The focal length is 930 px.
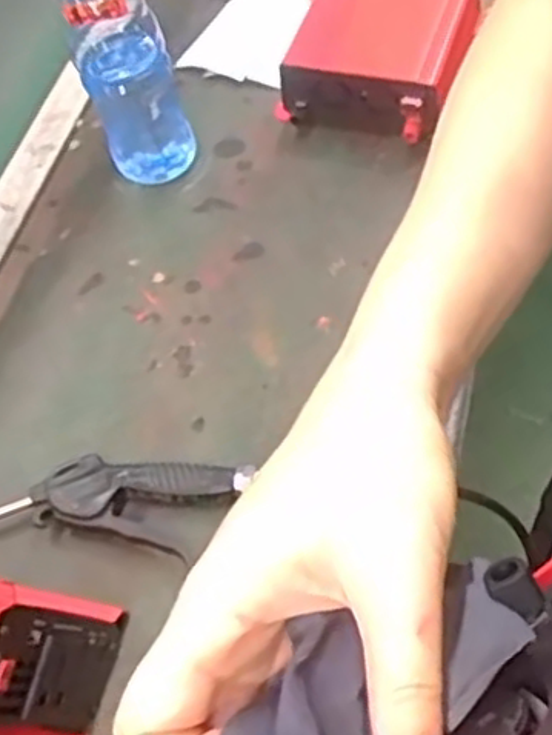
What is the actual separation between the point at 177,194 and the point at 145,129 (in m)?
0.060

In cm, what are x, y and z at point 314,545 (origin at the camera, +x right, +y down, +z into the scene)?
(1.1, 4.6, 24.6)

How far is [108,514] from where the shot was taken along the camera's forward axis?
62.7 centimetres

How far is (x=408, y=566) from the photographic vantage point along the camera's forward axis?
0.800 feet

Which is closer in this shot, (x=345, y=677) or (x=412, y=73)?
(x=345, y=677)

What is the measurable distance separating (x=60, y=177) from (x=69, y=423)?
0.247m

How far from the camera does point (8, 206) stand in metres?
0.808

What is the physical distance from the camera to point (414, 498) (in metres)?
0.251

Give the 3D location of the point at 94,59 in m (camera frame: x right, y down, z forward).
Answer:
(-0.136, -0.236, 0.724)

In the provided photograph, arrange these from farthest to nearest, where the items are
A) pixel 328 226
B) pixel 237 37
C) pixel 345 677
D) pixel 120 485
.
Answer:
pixel 237 37
pixel 328 226
pixel 120 485
pixel 345 677

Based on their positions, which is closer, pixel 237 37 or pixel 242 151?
pixel 242 151

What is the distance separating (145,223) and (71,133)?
131 mm

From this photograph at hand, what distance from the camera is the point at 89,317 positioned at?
0.743 meters

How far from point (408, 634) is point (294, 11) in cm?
82.9

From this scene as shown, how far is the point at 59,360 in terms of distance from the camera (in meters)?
0.722

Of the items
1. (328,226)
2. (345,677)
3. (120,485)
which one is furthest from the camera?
(328,226)

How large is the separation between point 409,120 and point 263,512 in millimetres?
567

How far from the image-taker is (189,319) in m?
0.724

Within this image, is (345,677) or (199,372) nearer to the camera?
(345,677)

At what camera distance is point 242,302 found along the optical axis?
72.8 cm

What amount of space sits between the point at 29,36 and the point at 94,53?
17.98 inches

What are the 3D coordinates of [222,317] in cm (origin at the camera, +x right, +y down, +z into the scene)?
(-3.9, -3.9, 72.2)

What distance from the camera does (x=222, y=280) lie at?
2.438 feet
